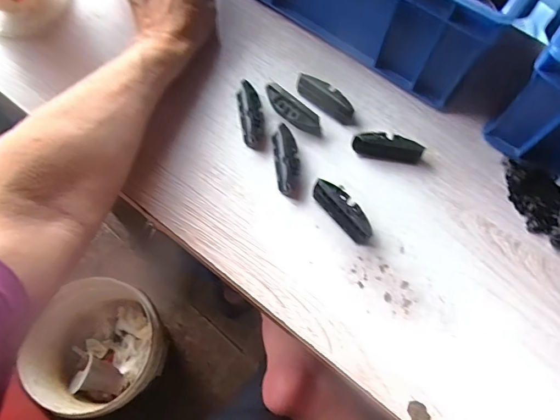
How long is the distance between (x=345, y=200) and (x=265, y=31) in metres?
0.232

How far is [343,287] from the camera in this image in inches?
14.44

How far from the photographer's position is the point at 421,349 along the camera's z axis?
0.349 meters

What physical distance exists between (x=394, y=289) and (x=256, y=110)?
0.221m

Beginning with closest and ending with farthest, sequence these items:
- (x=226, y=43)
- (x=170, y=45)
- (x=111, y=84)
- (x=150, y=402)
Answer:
(x=111, y=84) → (x=170, y=45) → (x=226, y=43) → (x=150, y=402)

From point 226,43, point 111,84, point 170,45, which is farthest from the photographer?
point 226,43

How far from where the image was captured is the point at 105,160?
1.031ft

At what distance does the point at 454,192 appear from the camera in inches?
16.08

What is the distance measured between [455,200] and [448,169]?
3.6cm

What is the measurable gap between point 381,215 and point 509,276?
12.8cm

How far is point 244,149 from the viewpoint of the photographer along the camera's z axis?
0.413 m

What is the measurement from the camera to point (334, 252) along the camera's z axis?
0.380m

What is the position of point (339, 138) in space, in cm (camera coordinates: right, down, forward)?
(6.2, -7.4, 42.3)

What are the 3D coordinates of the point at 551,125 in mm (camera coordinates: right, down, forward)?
(246, -76, 370)

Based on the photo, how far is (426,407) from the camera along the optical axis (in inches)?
13.01

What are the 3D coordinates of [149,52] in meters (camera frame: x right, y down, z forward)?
(-0.121, -0.146, 0.378)

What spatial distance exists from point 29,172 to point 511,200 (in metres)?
0.421

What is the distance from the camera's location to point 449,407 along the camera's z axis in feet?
1.087

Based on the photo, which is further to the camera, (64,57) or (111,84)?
(64,57)

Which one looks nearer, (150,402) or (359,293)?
(359,293)

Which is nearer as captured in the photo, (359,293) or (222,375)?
(359,293)

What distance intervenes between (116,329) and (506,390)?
89.1 centimetres

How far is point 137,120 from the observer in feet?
1.165
